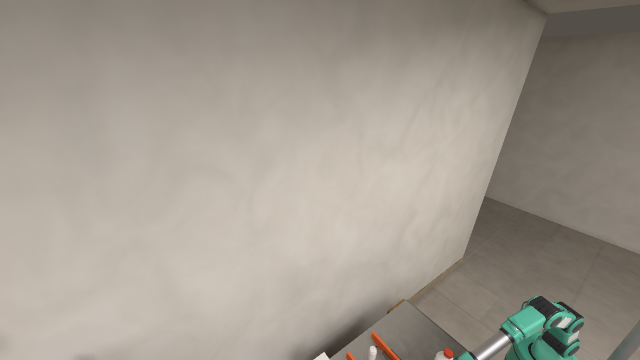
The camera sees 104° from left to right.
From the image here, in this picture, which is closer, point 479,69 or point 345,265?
point 345,265

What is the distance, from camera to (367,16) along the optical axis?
124.5 centimetres

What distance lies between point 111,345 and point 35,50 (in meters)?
1.14

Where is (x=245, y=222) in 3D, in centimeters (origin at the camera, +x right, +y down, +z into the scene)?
(-37.3, 21.3, 125.2)

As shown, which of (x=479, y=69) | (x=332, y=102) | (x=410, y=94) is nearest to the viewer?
(x=332, y=102)

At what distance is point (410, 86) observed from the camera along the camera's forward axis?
5.352 feet

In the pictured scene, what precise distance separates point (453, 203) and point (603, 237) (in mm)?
4051

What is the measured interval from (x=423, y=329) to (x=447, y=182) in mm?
1349

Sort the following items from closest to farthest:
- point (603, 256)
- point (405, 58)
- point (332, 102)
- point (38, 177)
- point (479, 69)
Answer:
point (38, 177)
point (332, 102)
point (405, 58)
point (479, 69)
point (603, 256)

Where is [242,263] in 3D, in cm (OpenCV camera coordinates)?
(-41.3, 44.5, 133.3)

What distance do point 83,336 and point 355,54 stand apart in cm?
171.4

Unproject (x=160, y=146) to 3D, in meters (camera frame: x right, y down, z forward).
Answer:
(-0.584, -0.123, 0.917)

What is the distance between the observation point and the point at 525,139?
509.0 cm

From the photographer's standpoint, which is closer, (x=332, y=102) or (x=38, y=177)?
(x=38, y=177)

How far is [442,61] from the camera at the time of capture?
1.74 metres

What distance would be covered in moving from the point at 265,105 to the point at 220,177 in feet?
1.22

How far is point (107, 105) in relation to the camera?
0.79 m

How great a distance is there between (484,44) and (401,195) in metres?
1.36

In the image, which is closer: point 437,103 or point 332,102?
point 332,102

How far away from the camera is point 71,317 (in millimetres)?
944

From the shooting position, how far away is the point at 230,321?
1.43 metres

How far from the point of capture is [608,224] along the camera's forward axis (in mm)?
4399

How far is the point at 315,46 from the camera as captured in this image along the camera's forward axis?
113.8 cm
